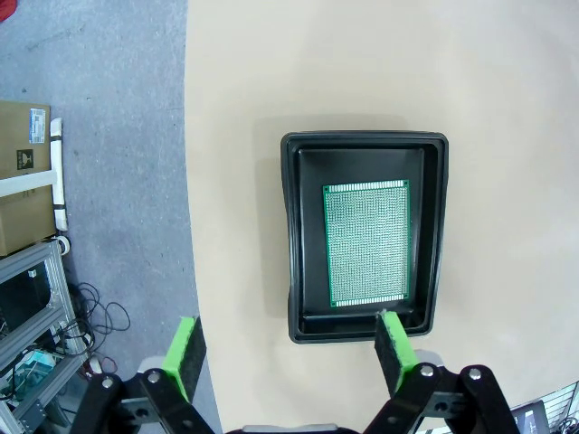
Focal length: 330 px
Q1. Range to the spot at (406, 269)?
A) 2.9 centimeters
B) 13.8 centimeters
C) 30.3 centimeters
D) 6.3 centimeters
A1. C

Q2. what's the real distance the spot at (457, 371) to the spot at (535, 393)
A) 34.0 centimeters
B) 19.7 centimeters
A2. B

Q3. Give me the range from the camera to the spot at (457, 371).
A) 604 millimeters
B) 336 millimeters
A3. B

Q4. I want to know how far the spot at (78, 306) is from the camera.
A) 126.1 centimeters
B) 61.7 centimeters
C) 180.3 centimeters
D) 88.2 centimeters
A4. A

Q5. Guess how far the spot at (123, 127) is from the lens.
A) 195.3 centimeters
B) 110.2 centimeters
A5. B

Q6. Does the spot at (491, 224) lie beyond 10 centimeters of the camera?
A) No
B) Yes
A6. B

